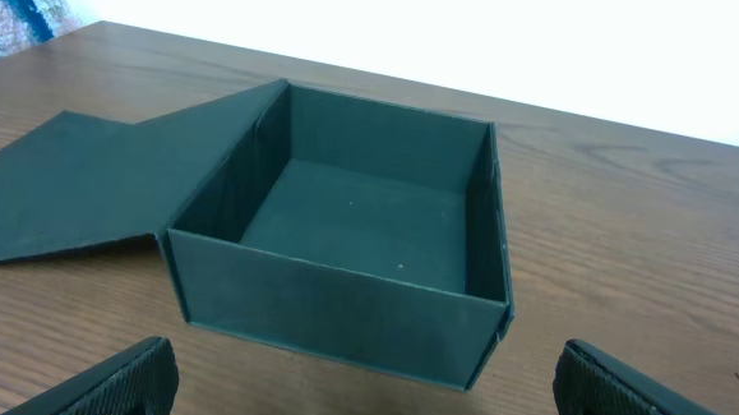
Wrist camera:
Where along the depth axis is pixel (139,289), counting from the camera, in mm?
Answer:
The depth is 272 millimetres.
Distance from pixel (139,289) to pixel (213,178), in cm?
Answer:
9.5 centimetres
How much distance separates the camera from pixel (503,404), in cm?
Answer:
24.3 centimetres from the camera.
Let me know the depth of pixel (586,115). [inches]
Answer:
Close to 23.4 inches.
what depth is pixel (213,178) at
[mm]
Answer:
251 millimetres from the camera.
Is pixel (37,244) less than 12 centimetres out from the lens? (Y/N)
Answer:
N
